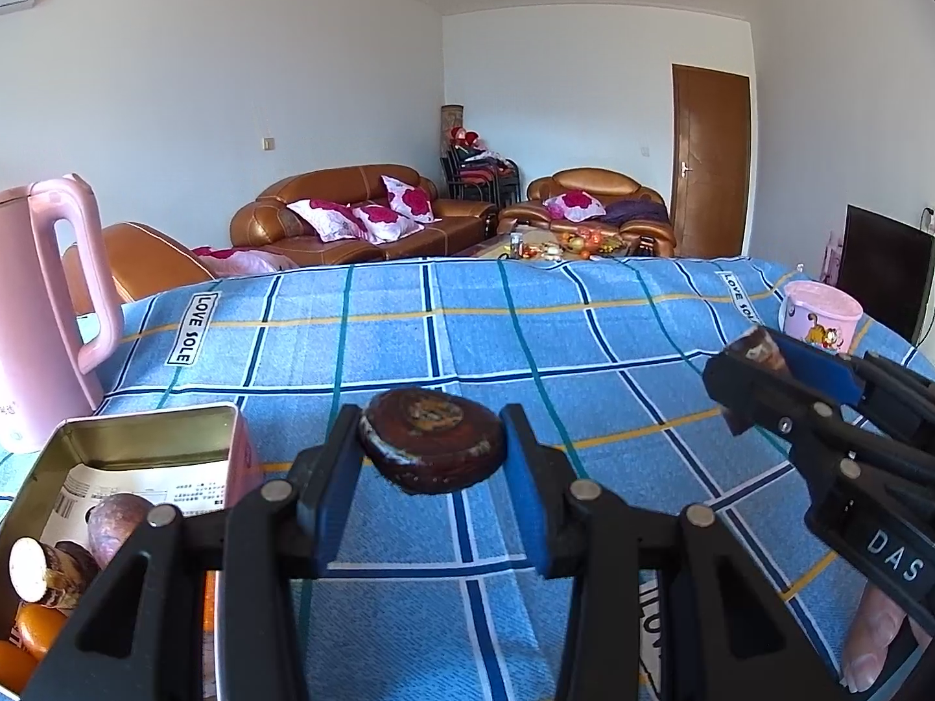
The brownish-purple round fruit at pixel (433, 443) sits 10 cm from the camera.
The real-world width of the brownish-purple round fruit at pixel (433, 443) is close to 4 cm.
